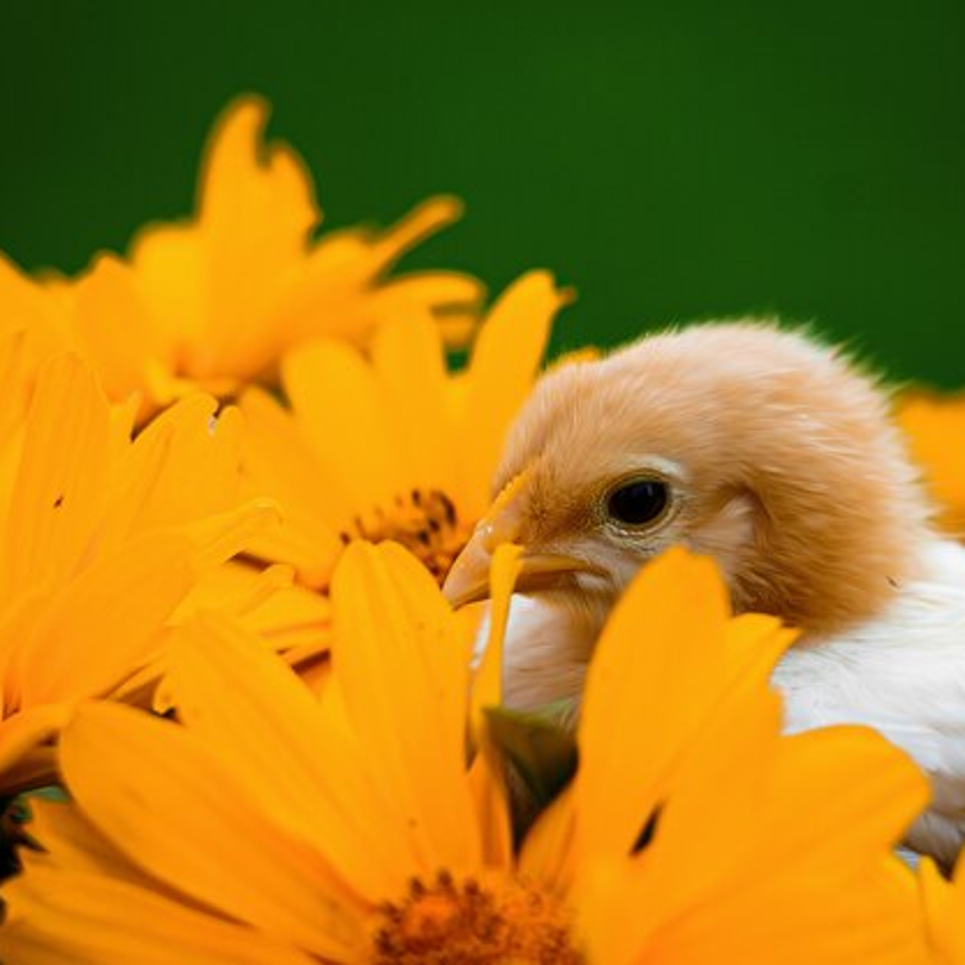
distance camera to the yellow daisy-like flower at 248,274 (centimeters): 28
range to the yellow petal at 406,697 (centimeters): 19
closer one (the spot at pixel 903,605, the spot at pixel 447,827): spot at pixel 447,827
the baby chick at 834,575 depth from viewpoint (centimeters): 24
